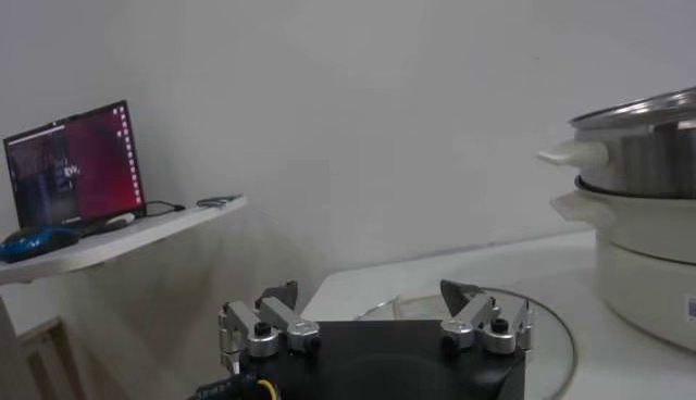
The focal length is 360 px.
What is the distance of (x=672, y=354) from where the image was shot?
322mm

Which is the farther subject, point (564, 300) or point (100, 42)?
point (100, 42)

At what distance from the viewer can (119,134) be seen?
0.760m

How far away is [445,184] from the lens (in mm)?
702

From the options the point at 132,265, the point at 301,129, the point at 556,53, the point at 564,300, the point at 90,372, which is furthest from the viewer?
the point at 90,372

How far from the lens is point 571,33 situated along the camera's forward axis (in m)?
0.603

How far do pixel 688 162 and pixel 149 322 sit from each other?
42.39 inches

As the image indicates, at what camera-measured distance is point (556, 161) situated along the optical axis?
0.364 metres

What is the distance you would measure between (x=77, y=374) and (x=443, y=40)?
1294 mm

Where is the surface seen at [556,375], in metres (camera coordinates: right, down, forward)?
(0.192, 0.157, 0.329)

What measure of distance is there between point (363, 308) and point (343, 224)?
232mm

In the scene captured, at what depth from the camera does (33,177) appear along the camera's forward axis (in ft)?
2.715

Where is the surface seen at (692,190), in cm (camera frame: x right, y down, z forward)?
(27.0, -1.2, 28.0)

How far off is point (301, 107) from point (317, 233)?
0.266 metres

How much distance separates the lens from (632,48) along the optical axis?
589mm

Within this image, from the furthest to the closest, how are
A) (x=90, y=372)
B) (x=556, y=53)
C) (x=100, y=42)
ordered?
(x=90, y=372), (x=100, y=42), (x=556, y=53)

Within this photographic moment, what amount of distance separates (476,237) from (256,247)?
0.479 m

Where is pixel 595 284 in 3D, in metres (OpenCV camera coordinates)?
(0.325, 0.103, 0.468)

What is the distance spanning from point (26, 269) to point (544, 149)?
0.789m

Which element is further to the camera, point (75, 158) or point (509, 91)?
point (75, 158)

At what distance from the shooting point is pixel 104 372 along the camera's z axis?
1.002 meters

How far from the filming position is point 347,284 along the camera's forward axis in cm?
68.6

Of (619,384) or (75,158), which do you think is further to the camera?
(75,158)
